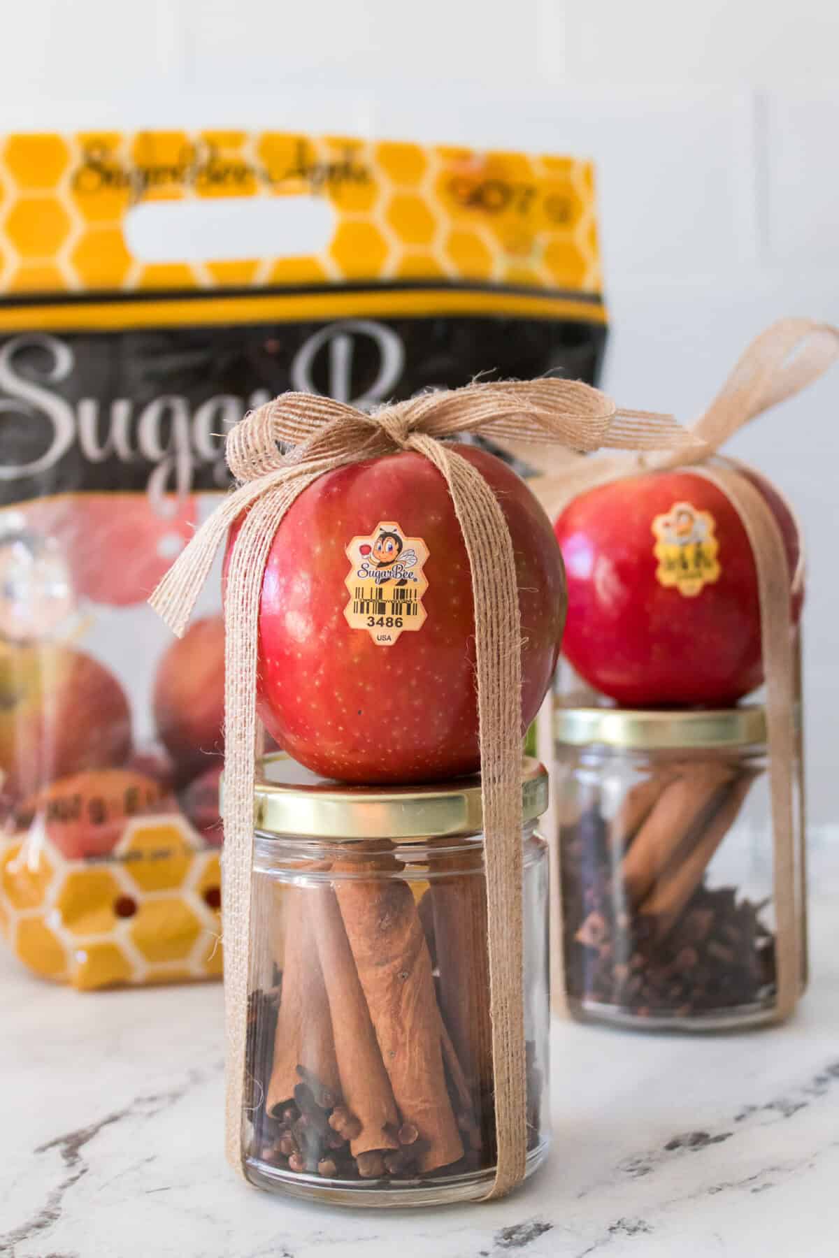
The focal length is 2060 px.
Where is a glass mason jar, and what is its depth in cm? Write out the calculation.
Location: (382, 992)
Edge pixels: (382, 787), (382, 1203)
Size in pixels = 1203 - 787 = 416 px
Real size ~ 10.4 cm
Depth = focal length * real size / size in pixels = 2060 * 10.4 / 416 = 51.5 cm
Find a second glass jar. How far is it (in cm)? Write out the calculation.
Location: (667, 866)
Edge pixels: (649, 712), (684, 1029)
Size in pixels = sqrt((684 - 649)**2 + (1029 - 712)**2) = 319 px
Real size ~ 10.1 cm
Depth = focal length * real size / size in pixels = 2060 * 10.1 / 319 = 65.2 cm
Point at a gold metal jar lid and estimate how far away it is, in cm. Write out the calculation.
Location: (375, 804)
Edge pixels: (254, 804), (546, 804)
Size in pixels = 546 - 254 = 292 px
Real size ~ 7.3 cm
Depth = focal length * real size / size in pixels = 2060 * 7.3 / 292 = 51.5 cm
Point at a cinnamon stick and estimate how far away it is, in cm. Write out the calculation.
Location: (401, 1003)
Edge pixels: (366, 859), (442, 1163)
Size in pixels = sqrt((442 - 366)**2 + (1163 - 859)**2) = 313 px
Real size ~ 7.8 cm
Depth = focal length * real size / size in pixels = 2060 * 7.8 / 313 = 51.3 cm
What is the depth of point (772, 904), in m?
0.65
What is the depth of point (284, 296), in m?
0.73
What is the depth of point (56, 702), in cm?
73.0
